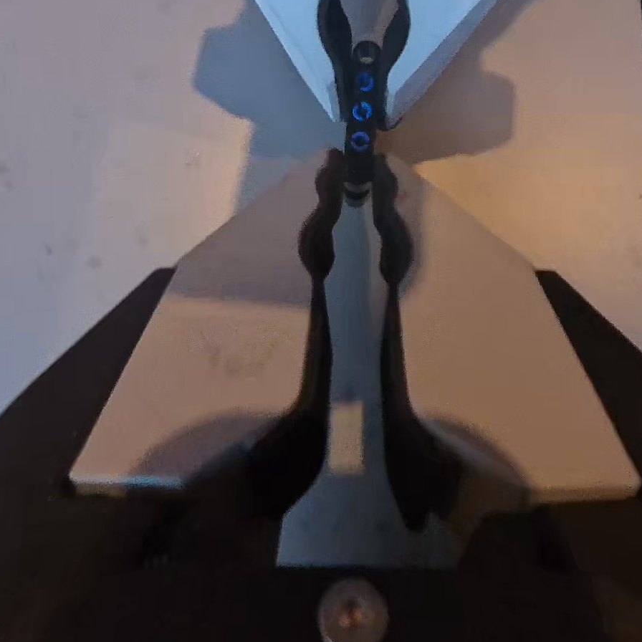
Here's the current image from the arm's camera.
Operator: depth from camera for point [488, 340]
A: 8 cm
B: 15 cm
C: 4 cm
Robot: A: 8 cm
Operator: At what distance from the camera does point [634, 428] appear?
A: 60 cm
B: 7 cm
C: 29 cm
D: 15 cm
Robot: B: 7 cm
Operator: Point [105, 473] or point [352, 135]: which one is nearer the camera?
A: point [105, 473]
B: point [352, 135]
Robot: A: point [105, 473]
